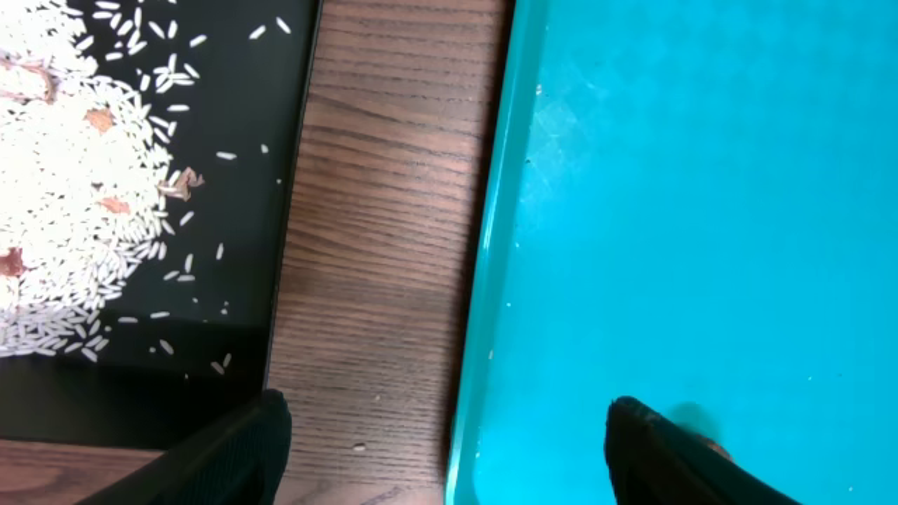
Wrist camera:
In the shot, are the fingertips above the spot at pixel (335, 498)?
yes
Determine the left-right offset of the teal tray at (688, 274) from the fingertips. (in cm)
right 10.9 centimetres
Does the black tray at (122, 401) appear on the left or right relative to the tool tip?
left
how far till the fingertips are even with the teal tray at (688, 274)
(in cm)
around 11.2 centimetres
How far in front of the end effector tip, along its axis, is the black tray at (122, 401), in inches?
around 2.3 inches
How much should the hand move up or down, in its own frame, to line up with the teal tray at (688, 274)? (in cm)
down 2.7 centimetres
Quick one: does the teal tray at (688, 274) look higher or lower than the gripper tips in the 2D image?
higher
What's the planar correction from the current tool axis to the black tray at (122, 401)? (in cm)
left 12.4 centimetres, then down 5.4 centimetres
